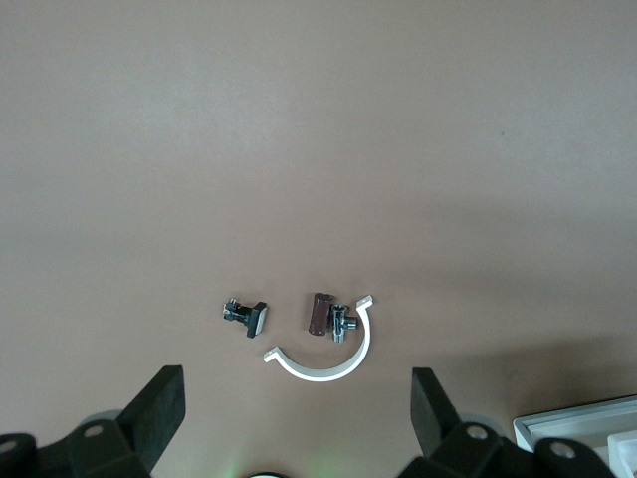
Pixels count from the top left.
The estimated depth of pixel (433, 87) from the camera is 21.0 inches.
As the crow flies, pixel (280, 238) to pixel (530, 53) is 17.0 inches.
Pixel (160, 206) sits 23.2 inches from the camera.
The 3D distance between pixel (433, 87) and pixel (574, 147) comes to 8.6 inches.
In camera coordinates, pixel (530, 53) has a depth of 20.4 inches.
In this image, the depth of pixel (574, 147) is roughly 21.3 inches.
